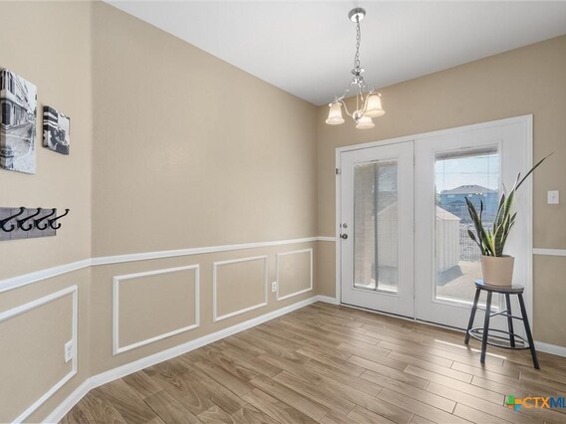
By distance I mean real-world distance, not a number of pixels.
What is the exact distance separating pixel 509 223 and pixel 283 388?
7.23 feet

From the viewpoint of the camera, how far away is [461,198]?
9.97ft

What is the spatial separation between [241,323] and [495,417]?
2072mm

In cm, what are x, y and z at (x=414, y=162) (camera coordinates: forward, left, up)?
(333, -143, 54)

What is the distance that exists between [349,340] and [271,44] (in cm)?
278

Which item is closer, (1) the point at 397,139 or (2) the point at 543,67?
(2) the point at 543,67

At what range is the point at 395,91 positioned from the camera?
136 inches

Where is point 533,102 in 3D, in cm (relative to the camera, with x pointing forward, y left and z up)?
(269, -218, 96)

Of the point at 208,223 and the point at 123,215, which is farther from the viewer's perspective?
the point at 208,223

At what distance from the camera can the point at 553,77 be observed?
8.54 feet

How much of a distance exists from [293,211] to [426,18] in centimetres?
227

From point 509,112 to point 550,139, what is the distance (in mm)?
400

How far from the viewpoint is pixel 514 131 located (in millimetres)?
2776

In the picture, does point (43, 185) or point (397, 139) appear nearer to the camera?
point (43, 185)

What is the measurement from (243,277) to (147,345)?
109 centimetres

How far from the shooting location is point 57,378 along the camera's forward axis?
5.46ft

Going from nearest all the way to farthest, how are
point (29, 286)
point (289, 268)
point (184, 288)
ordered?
1. point (29, 286)
2. point (184, 288)
3. point (289, 268)

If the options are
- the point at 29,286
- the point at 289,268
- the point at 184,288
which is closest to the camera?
the point at 29,286

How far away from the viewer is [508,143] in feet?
9.21

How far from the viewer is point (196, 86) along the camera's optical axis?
2.64 metres

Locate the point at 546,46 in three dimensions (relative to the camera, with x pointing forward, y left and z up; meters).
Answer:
(2.63, -2.24, 1.41)

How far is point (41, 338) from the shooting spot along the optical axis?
1.55 m

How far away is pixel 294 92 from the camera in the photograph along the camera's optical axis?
3.68 m
